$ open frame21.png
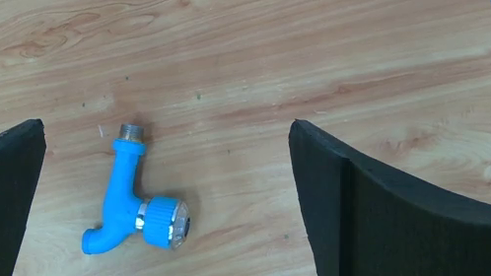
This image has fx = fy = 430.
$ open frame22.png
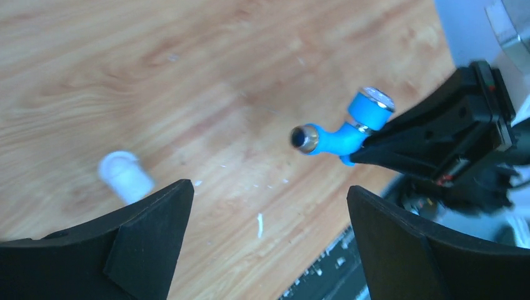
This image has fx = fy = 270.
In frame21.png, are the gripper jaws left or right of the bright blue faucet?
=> right
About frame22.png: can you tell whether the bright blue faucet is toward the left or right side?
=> right
